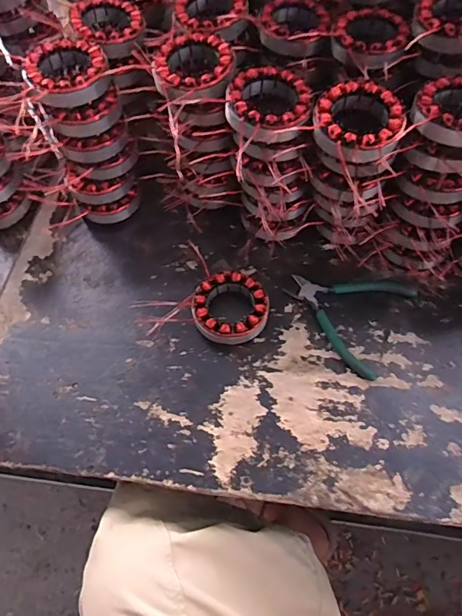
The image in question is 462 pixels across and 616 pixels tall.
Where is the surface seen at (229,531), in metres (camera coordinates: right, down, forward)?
(-0.002, 0.233, 0.450)

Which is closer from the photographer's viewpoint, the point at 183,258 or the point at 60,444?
the point at 60,444

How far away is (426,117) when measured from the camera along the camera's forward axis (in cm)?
41.8

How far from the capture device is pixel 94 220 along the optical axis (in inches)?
23.32

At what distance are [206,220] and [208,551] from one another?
393 mm

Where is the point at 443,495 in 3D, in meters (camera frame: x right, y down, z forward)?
(0.203, 0.179, 0.413)

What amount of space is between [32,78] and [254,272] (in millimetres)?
322

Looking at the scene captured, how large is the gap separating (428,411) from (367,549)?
1.842ft

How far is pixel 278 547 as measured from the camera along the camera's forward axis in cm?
47.1

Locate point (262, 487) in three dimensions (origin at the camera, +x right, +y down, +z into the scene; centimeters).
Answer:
(3.0, 17.6, 42.3)

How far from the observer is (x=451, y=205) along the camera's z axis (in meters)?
0.481

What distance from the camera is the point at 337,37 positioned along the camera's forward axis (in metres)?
0.492

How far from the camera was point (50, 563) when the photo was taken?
2.937 feet

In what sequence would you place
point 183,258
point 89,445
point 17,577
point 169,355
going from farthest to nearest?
point 17,577 → point 183,258 → point 169,355 → point 89,445

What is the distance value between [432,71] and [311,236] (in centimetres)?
22.6

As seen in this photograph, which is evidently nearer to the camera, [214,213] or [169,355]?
[169,355]

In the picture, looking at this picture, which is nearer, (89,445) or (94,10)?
(89,445)

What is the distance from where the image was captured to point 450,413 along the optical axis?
45.3 cm

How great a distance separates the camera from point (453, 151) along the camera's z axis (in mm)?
422

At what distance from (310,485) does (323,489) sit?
1.3cm

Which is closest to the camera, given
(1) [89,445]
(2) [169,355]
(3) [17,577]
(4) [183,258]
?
(1) [89,445]

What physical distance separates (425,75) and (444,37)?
0.048 m

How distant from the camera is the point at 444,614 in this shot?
81.2 cm
